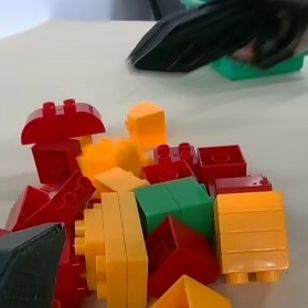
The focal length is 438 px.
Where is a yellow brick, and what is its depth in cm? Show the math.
Position in the image: (248, 236)
Opposite edges: (217, 239), (286, 234)
Span in the image = √((286 - 217)² + (239 - 234)²) = 69 px
True span ≈ 3.3 cm
Distance from the camera = focal length × true span / span in the image = 438 × 3.3 / 69 = 20.9 cm
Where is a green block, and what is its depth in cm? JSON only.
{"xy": [178, 202], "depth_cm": 22.3}
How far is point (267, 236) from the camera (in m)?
0.205
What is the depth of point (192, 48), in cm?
24.1
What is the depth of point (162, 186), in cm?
23.8
